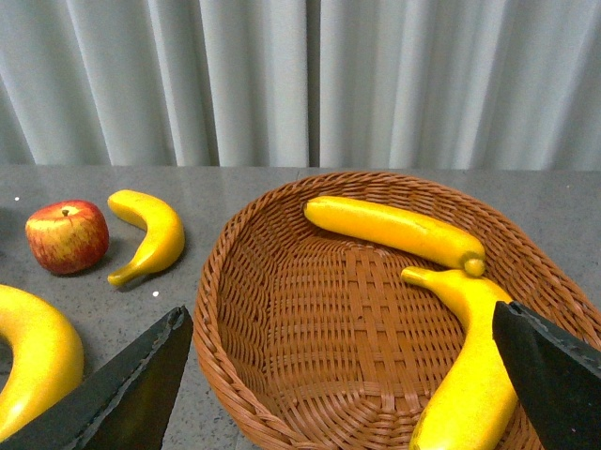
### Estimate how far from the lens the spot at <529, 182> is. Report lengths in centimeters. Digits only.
57.9

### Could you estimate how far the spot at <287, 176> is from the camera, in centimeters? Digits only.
60.8

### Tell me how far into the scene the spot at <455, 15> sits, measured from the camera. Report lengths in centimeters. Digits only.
53.2

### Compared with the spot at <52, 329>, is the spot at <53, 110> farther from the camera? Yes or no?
yes

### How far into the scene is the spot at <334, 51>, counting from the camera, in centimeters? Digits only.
55.2

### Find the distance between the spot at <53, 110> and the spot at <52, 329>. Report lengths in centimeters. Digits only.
53.5

